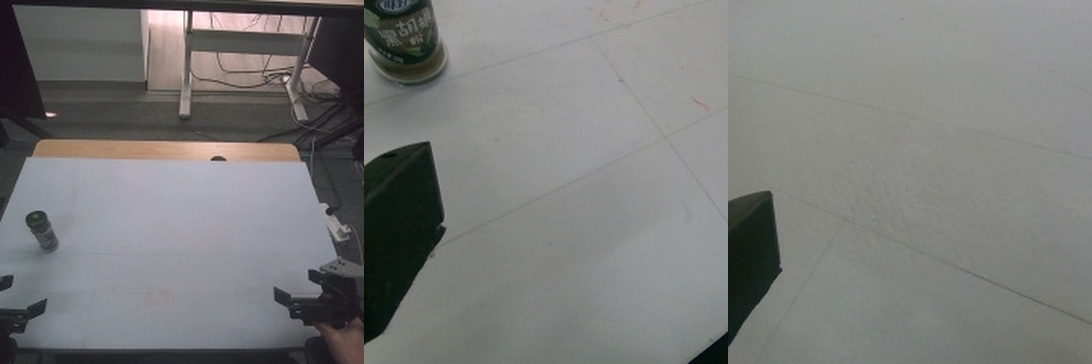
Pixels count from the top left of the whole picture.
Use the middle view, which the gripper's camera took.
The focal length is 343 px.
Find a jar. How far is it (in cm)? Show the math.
Pixel: (399, 39)
Opposite edges: (371, 45), (437, 25)
Apparent size = sqrt((437 - 371)**2 + (45 - 25)**2) = 69 px
True size ~ 3.4 cm
Distance from the camera = focal length * true size / apparent size = 343 * 3.4 / 69 = 16.9 cm
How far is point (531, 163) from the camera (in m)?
0.19
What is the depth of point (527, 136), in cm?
19.9
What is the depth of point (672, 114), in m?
0.22
